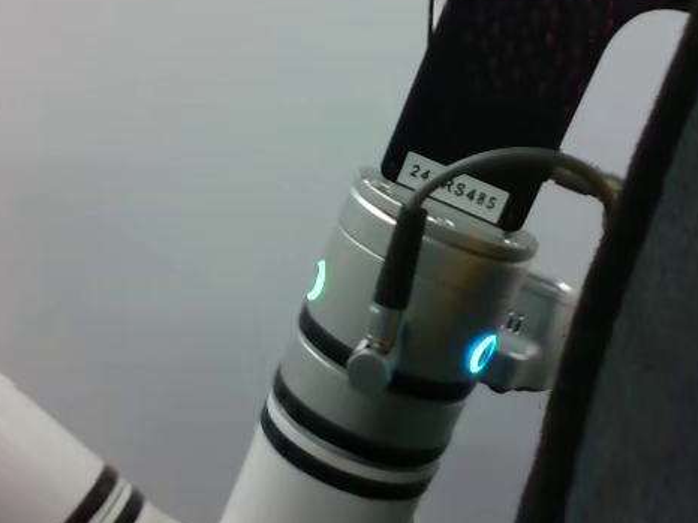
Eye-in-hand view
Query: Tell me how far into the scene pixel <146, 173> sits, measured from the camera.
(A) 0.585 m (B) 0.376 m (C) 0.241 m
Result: (A)
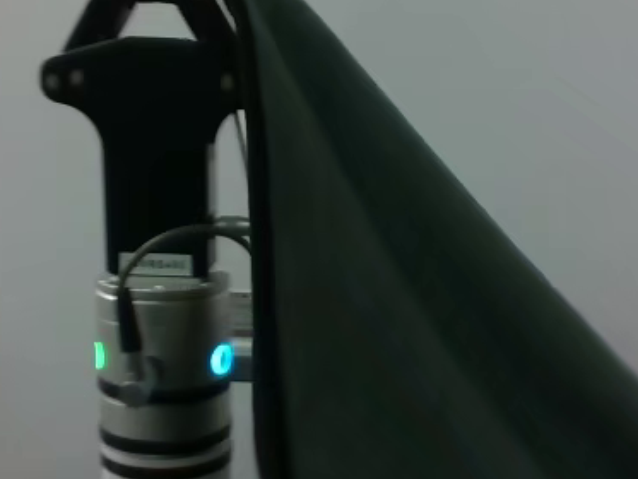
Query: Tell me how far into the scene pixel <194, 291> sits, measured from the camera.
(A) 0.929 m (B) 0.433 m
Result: (B)
